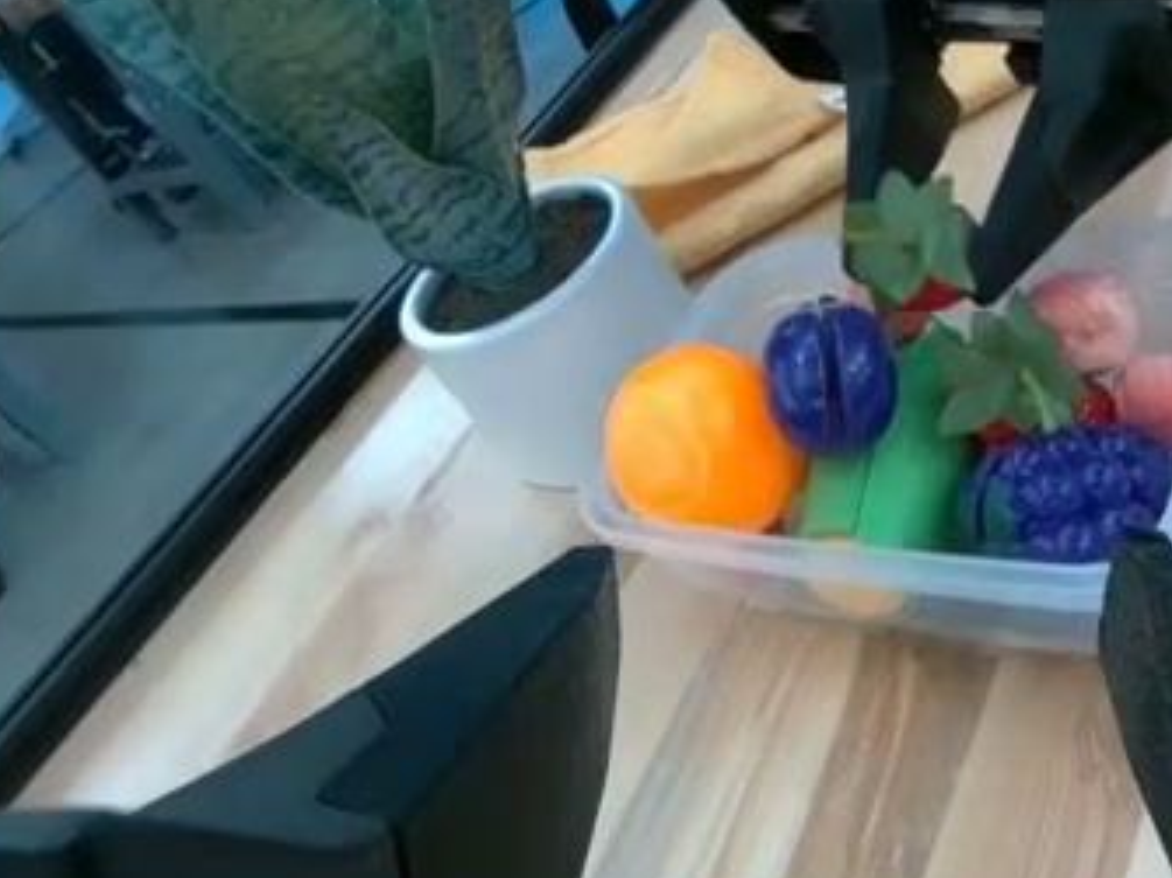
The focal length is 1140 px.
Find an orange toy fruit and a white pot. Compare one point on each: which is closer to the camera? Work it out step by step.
Orange toy fruit: at (708, 466), depth ≈ 29.6 cm
White pot: at (537, 369), depth ≈ 38.2 cm
Comparison: 29.6 < 38.2
Closer to the camera: orange toy fruit
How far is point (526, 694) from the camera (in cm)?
7.7
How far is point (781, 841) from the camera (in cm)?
28.1
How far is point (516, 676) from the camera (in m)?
0.077
